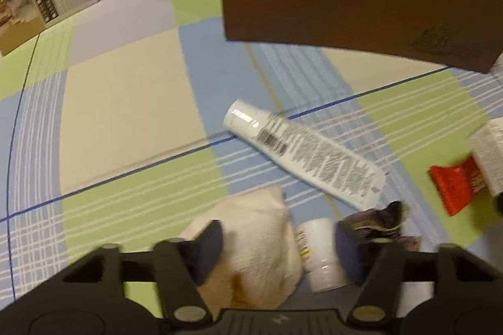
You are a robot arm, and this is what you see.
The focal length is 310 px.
### Someone behind the camera has a finger on the white tube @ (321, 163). Should I tell them to slide it right or left to reach the red sachet @ (458, 183)?
Right

### Which of the red sachet @ (458, 183) or the white tube could be slid left, as the camera sees it, without getting any closer to the other?
The white tube

